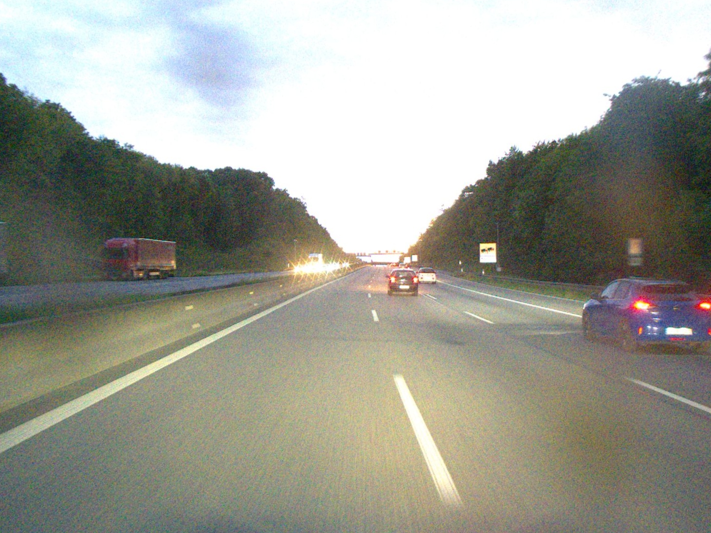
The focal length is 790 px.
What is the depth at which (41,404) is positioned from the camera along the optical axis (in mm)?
8636

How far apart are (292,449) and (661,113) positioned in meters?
68.6

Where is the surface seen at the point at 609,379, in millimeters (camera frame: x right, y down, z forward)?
(3703, 1564, 11350)

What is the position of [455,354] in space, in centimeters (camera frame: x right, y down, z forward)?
(183, 153, 1430)

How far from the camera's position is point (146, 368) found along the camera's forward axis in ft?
38.3

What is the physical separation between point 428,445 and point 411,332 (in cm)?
1218

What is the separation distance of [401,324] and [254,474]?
52.8 ft

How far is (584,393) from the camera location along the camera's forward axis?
9992 mm

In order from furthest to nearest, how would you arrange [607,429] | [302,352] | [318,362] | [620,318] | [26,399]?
1. [620,318]
2. [302,352]
3. [318,362]
4. [26,399]
5. [607,429]

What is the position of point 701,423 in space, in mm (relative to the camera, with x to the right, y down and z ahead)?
(3570, 1549, 7999)

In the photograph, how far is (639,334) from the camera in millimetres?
14973

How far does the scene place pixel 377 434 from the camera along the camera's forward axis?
730cm

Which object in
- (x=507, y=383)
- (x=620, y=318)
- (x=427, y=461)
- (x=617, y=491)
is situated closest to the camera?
(x=617, y=491)

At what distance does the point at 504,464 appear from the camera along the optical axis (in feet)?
20.4

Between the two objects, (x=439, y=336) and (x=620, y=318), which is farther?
(x=439, y=336)

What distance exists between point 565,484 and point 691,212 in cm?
4547

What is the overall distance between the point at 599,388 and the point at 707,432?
2760 mm

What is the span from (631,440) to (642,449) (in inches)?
11.1

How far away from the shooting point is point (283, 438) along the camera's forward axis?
7073mm

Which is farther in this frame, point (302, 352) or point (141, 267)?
point (141, 267)

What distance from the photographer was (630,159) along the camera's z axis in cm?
6901

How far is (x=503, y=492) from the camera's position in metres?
5.42

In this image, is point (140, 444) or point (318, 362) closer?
point (140, 444)
